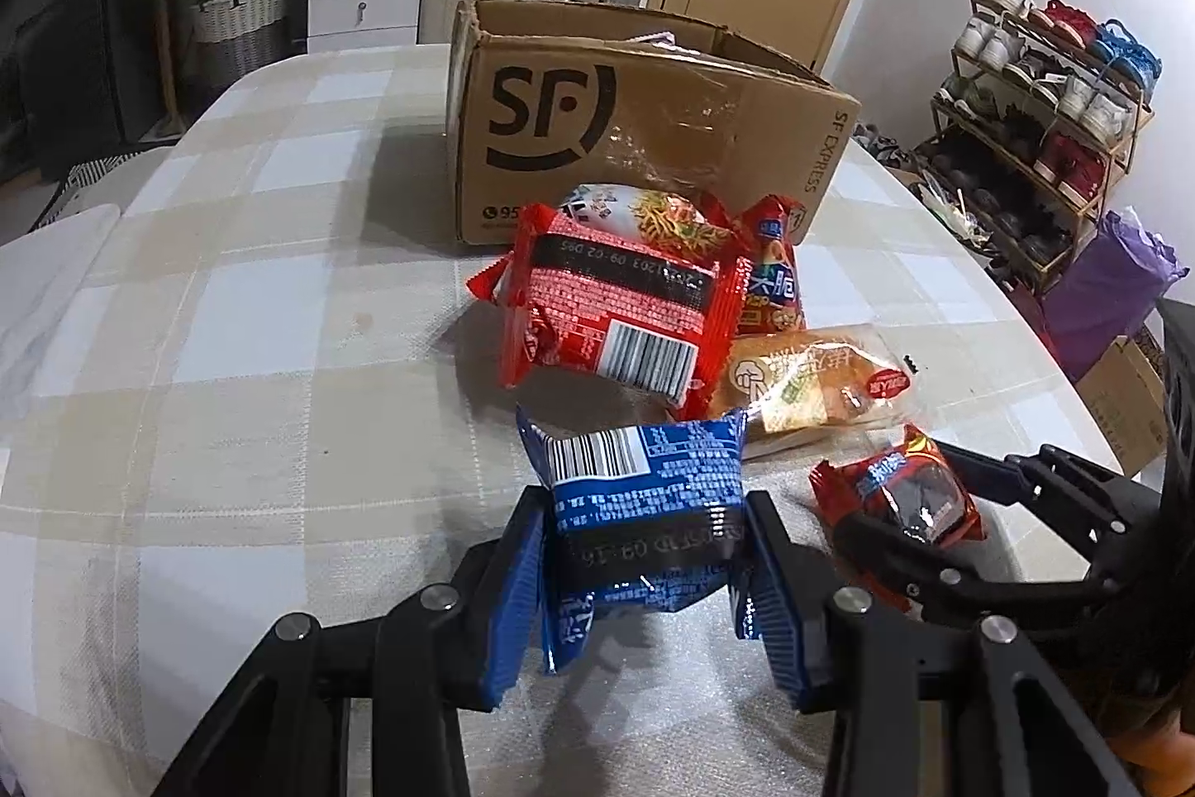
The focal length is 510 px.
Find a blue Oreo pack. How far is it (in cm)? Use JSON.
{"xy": [649, 502], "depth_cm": 9.2}
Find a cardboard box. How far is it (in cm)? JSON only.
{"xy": [558, 102], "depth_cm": 17.7}
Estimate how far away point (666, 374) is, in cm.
15.3
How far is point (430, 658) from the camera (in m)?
0.05
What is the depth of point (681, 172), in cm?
21.7
